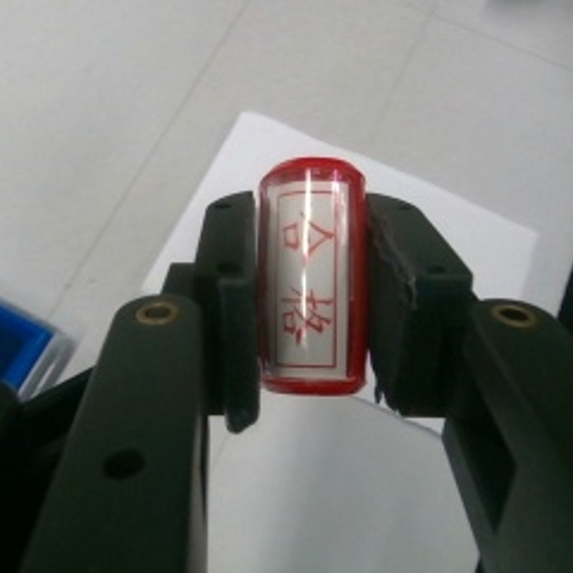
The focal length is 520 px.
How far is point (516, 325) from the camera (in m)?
0.077
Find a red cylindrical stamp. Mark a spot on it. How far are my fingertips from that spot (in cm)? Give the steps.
Where the fingertips would meet: pixel (295, 264), depth ≈ 10.8 cm
Red cylindrical stamp: pixel (311, 204), depth ≈ 10.3 cm
Forward = object depth - fingertip depth = 10.3 - 10.8 = -0.5 cm
Right of the fingertips ≈ 0.3 cm
Down from the fingertips ≈ -1.2 cm
Distance = √(forward² + right² + down²) = √((-0.5)² + 0.3² + (-1.2)²) = 1.3 cm
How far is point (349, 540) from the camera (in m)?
0.200
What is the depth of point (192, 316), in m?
0.079
